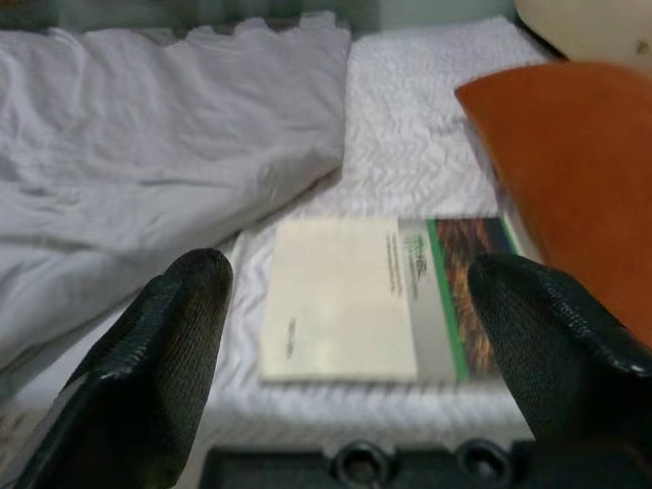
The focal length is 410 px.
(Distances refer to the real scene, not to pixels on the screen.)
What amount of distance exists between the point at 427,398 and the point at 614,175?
10.14 inches

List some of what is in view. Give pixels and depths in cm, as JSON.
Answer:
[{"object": "book", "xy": [377, 295], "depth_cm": 41.5}]

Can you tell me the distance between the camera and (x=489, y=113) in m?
0.538

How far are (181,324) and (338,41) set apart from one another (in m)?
0.948

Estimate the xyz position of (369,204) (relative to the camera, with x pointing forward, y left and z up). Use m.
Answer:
(0.523, -0.057, 0.045)

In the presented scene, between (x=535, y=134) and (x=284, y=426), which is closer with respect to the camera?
(x=284, y=426)

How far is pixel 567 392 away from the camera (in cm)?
6.6

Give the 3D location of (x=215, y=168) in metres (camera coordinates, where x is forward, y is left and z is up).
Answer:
(0.484, 0.129, 0.083)

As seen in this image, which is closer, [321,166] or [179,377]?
[179,377]

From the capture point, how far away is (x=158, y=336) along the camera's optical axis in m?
0.064

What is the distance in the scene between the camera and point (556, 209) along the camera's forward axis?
0.371 m

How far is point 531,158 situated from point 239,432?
0.400 metres

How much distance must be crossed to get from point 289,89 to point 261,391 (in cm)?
56.6

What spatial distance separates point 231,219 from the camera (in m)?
0.458

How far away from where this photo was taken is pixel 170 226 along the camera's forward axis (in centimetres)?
42.4

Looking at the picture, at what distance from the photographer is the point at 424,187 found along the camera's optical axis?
0.537 m

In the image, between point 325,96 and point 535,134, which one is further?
point 325,96

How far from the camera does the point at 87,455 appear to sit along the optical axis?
54 mm
